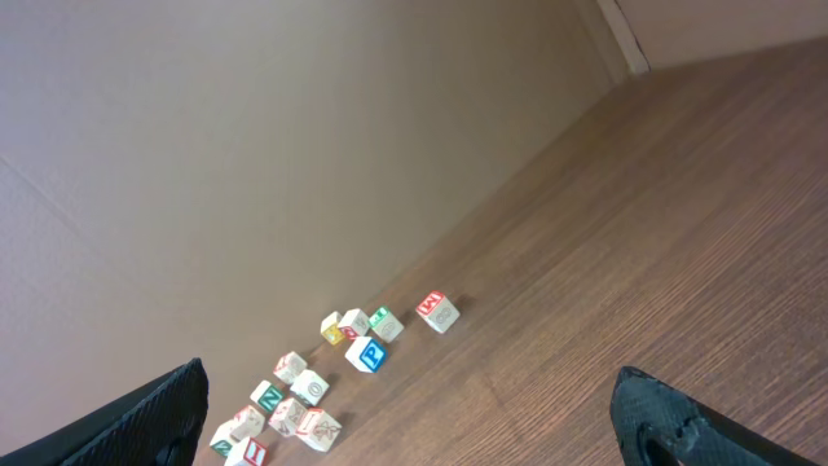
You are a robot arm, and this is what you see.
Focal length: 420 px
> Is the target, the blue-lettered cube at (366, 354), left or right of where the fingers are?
left
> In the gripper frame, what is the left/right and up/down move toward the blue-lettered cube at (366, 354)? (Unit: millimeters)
left: 53 millimeters / down: 262 millimeters
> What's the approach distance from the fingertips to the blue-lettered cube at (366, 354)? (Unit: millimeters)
314 millimeters
